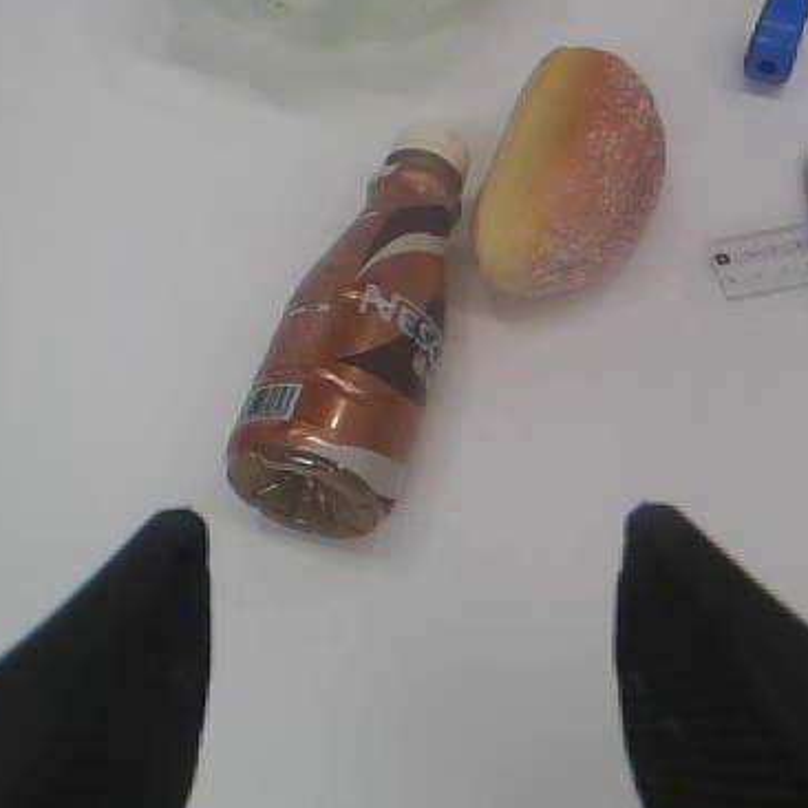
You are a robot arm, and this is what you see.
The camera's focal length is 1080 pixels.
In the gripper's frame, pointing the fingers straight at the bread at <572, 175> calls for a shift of 0.060 m to the right and 0.025 m down.
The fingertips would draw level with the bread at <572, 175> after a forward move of 0.279 m.
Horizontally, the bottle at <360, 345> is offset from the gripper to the left.
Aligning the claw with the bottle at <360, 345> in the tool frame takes 0.014 m to the left and 0.066 m down.
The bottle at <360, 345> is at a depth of 0.350 m.
